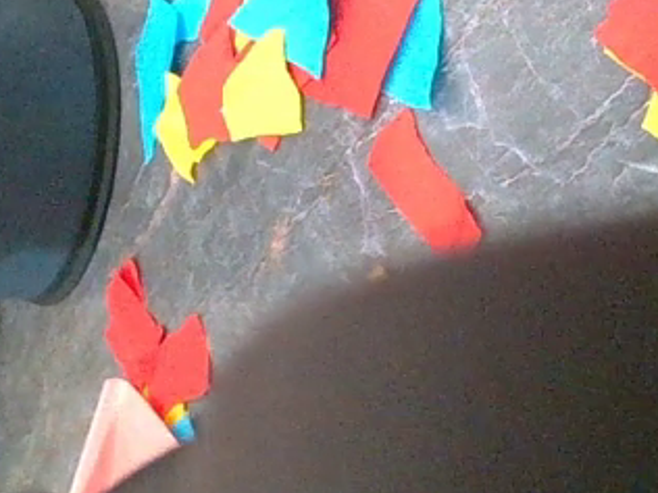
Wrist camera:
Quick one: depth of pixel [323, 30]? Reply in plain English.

From the viewpoint of this photo, pixel [323, 30] is 349mm away.

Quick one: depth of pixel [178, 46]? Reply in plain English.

From the viewpoint of this photo, pixel [178, 46] is 468mm away.

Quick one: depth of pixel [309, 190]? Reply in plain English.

From the viewpoint of this photo, pixel [309, 190] is 363mm away.

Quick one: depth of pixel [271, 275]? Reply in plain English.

From the viewpoint of this photo, pixel [271, 275] is 382mm away.

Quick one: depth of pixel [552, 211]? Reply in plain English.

From the viewpoint of this photo, pixel [552, 211] is 259mm away.

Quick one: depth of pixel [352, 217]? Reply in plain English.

From the viewpoint of this photo, pixel [352, 217] is 338mm away.

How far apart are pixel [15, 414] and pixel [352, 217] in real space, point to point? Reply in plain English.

distance from pixel [15, 414] to pixel [352, 217] is roughly 425mm

